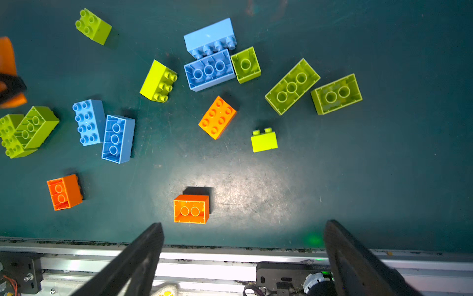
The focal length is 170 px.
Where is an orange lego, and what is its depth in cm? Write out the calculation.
Pixel: (220, 113)
Edges: (207, 132), (227, 104)
Span in the image = sqrt((227 - 207)^2 + (132 - 104)^2) = 34 px
Actual span: about 4.7 cm
Distance from the camera = focal length * actual span / span in the image = 170 * 4.7 / 34 = 23.5 cm
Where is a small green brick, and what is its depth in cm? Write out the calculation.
Pixel: (245, 63)
Edges: (234, 69), (257, 61)
Span in the image = sqrt((257 - 234)^2 + (69 - 61)^2) = 24 px
Actual span: about 3.3 cm
Distance from the camera = focal length * actual span / span in the image = 170 * 3.3 / 24 = 23.4 cm
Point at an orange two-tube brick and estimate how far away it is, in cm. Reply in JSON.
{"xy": [64, 189], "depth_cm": 27.1}
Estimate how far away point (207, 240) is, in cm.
26.7
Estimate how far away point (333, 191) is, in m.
0.235
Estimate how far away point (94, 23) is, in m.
0.241
